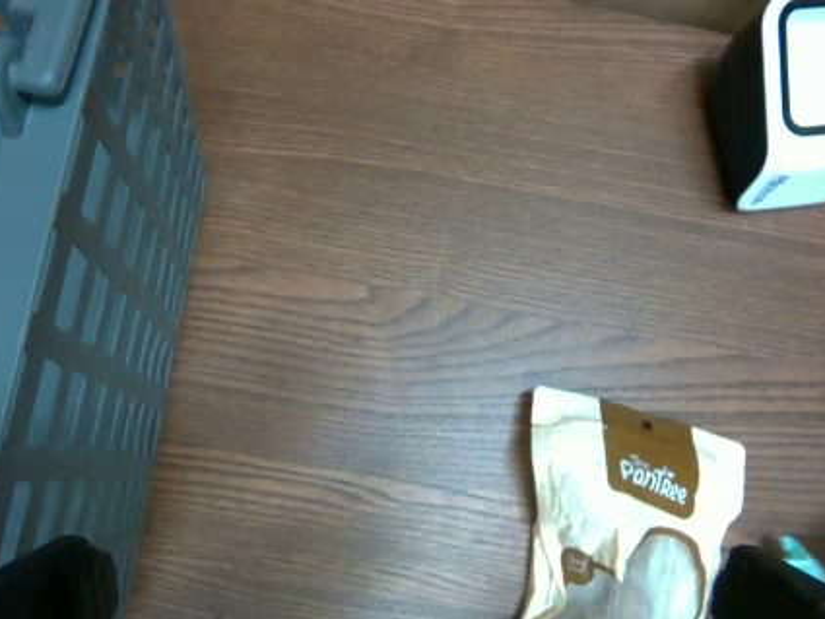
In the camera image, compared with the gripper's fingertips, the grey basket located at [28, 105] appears higher.
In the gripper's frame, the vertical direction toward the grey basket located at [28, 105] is up.
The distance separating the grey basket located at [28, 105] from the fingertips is 15.7 centimetres.
